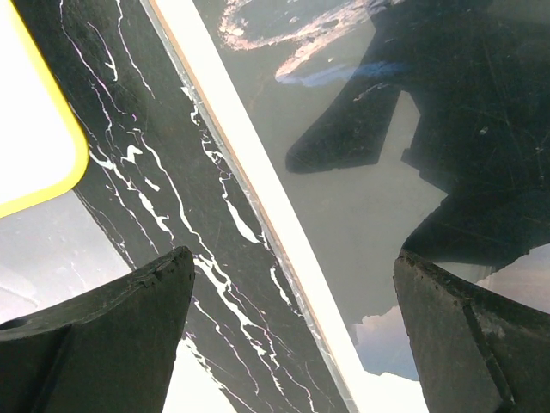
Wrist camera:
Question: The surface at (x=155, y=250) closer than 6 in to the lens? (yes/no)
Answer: No

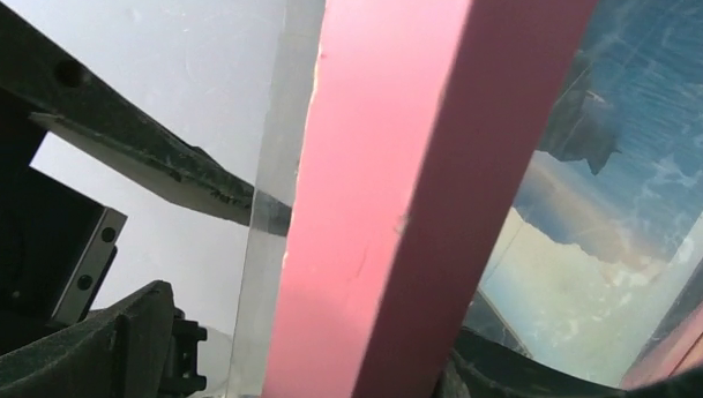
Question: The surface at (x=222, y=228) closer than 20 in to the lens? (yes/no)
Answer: No

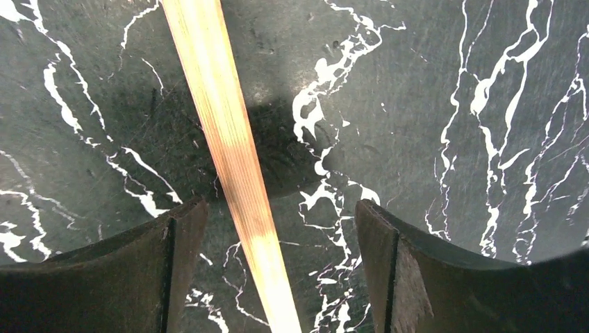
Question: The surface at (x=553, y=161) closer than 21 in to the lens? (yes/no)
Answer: Yes

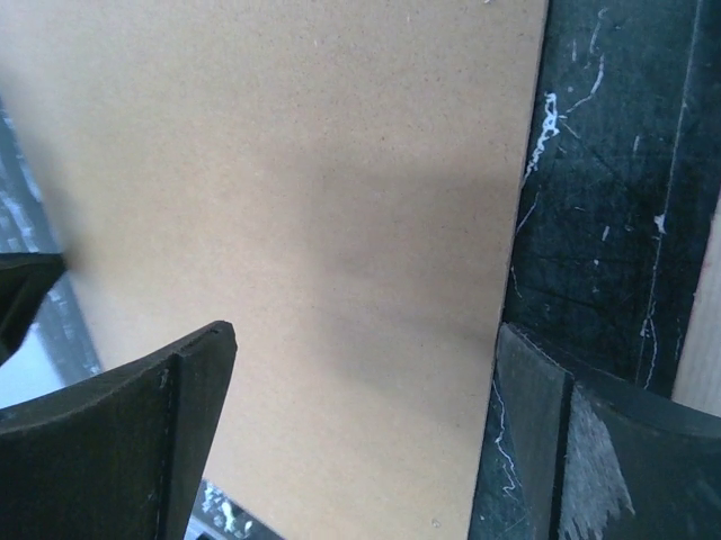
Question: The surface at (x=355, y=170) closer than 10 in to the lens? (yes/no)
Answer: Yes

